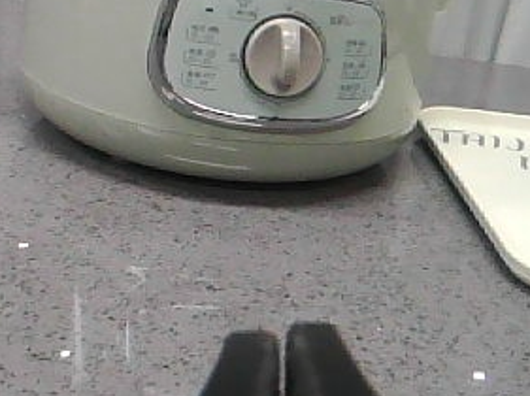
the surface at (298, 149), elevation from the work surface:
3.6 cm.
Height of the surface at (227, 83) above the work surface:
6.9 cm.
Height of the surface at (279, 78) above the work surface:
7.6 cm.
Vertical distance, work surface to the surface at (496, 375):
0.0 cm.
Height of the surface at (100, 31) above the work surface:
8.0 cm.
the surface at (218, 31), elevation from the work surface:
9.4 cm.
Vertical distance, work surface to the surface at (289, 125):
5.1 cm.
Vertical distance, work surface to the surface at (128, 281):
0.0 cm.
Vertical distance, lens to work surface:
19.6 cm.
